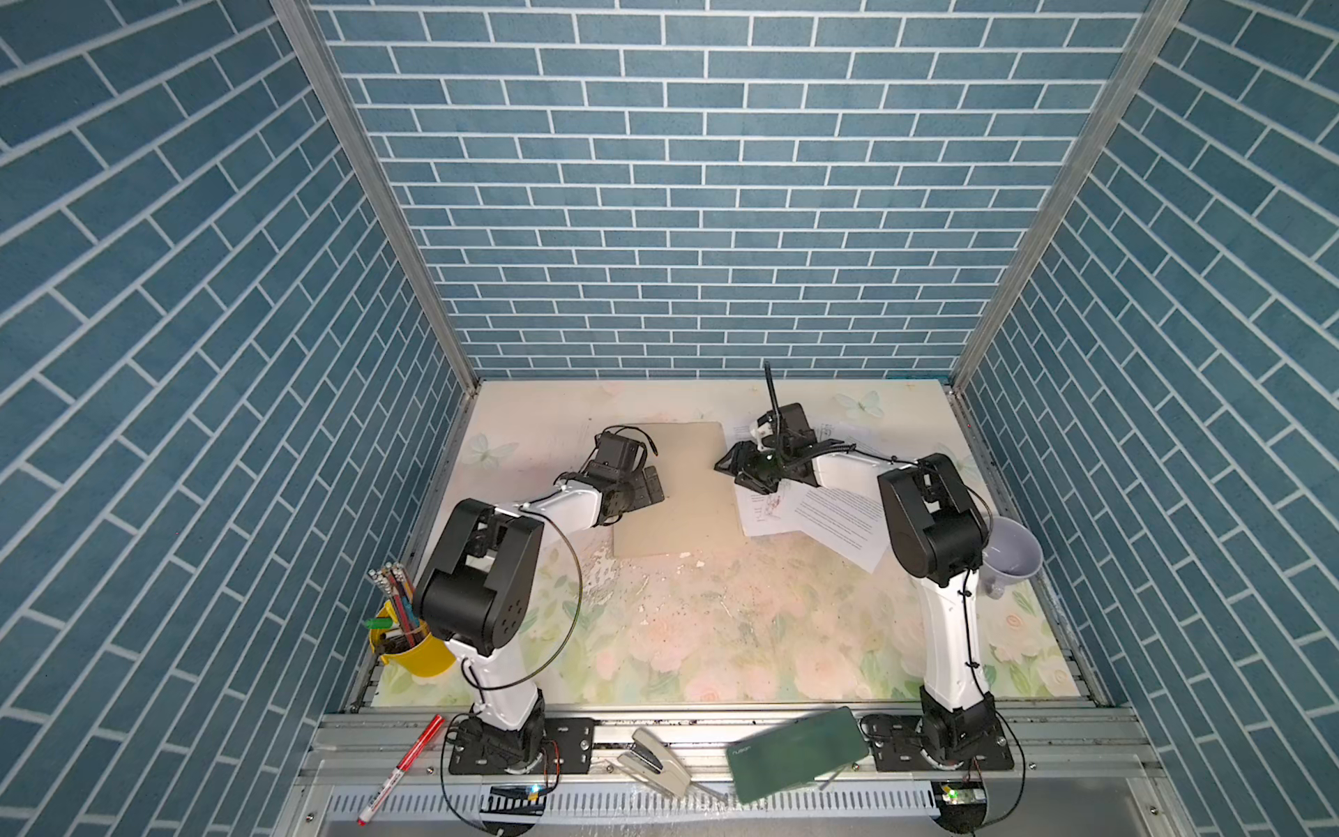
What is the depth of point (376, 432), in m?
0.92
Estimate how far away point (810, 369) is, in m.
1.27
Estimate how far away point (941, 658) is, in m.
0.64
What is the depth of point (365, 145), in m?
0.85
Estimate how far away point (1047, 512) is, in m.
0.97
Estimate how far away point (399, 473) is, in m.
0.99
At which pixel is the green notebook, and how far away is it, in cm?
(778, 759), 73.8 cm
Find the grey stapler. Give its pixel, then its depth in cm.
(648, 757), 72.4 cm
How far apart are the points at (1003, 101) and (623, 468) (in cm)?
83.9
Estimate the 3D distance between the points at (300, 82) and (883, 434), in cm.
120.5
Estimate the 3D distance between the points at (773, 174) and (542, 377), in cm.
70.8
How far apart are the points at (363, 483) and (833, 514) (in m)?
0.86
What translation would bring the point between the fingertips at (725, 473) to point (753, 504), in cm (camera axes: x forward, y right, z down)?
-1.3, 5.5, 6.2
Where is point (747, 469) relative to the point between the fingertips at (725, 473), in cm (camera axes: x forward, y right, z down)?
-10.0, 3.5, -1.7
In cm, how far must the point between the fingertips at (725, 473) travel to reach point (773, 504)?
11.3
